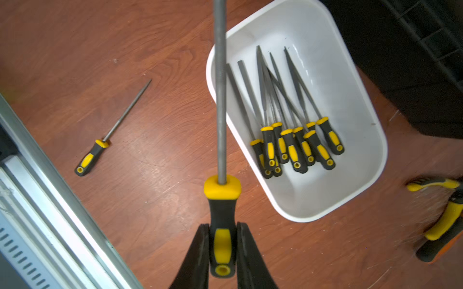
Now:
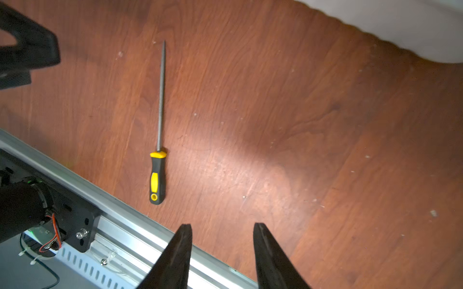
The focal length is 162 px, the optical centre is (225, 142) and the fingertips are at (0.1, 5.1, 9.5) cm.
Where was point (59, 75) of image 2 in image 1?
[51, 30]
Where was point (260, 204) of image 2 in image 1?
[153, 211]
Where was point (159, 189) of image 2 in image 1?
[88, 167]
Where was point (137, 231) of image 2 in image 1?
[44, 183]
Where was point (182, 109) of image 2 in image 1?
[137, 126]
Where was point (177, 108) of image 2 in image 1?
[134, 123]
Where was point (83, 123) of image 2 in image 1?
[49, 79]
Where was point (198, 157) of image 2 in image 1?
[131, 161]
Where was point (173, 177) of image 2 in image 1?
[103, 164]
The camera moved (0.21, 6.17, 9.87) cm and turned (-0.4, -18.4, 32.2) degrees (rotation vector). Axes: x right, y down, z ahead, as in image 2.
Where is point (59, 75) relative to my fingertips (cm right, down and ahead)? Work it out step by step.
In image 1: (51, 30)
Lens distortion: small
Without the rotation = (51, 30) rotated by (0.4, 18.4, -32.2) degrees = (113, 128)
Disparity in x = 113 − 59 = 54 px
Pixels from centre = 113 − 225 = -112 px
Depth = (focal length × move right − pixels from centre × move ahead) ÷ disparity = (162 × 0.21 − (-112) × 9.87) ÷ 54 = (34.02 − (-1105.44)) ÷ 54 = 1139.46 ÷ 54 = 21.1 cm
Right of the camera ≈ -21.6 cm
Down from the camera ≈ -8.3 cm
From the fingertips = (right, down, depth) − fingertips = (-21.6, -8.3, 21.1) − (0.1, 5.1, 9.5) = (-21.7, -13.4, 11.6) cm
Would closing now pinch that exact spot? no
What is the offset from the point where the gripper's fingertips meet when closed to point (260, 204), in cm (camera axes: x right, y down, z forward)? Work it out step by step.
In image 1: (153, 211)
Lens distortion: small, but non-square pixels can throw off triangulation
Depth ≈ 18.2 cm
Right of the camera ≈ 3.9 cm
Down from the camera ≈ 6.5 cm
From the fingertips = (right, down, depth) − fingertips = (3.9, 6.5, 18.2) − (0.1, 5.1, 9.5) = (3.8, 1.4, 8.7) cm
Would closing now pinch that exact spot? no
